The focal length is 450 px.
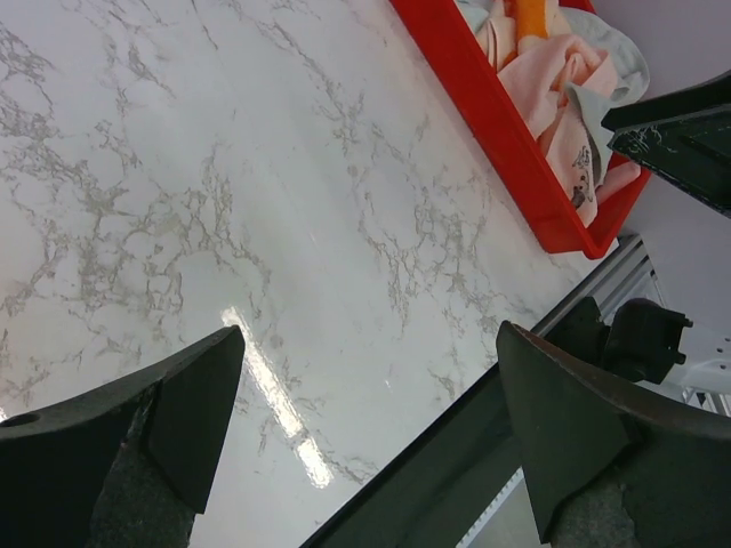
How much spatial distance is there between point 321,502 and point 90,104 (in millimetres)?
390

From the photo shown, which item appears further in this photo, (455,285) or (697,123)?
(455,285)

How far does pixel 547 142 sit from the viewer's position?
0.549m

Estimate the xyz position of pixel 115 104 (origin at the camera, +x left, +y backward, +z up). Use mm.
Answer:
(206, -357, 138)

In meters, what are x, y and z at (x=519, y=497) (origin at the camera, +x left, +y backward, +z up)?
(-0.180, -0.544, -0.271)

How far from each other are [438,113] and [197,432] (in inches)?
20.42

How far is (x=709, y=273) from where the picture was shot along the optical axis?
738 millimetres

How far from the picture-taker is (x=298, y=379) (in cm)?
41.3

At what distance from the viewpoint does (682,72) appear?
0.645 metres

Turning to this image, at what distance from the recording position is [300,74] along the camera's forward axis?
0.453m

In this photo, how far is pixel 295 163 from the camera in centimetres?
43.7

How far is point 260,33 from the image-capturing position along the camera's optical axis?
43.5cm

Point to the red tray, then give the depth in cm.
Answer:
(491, 125), 54.7 cm

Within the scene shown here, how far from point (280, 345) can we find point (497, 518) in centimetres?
34.0

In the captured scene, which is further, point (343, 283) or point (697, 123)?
point (343, 283)

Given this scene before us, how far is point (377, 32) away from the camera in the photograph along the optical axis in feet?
1.690

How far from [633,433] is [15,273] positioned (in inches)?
14.82

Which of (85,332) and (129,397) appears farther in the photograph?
(85,332)
